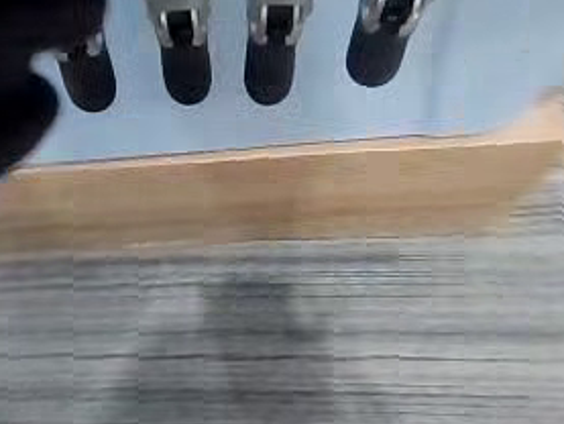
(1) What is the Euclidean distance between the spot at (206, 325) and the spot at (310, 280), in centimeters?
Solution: About 11 centimeters apart.
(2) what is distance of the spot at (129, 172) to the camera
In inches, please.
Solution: 18 inches, roughly.
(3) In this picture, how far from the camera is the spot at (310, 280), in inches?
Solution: 25 inches.
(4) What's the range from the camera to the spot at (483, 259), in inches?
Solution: That's 25 inches.
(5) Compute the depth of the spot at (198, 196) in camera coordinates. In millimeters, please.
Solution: Depth: 527 millimeters.
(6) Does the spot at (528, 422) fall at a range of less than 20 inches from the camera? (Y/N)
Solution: N.
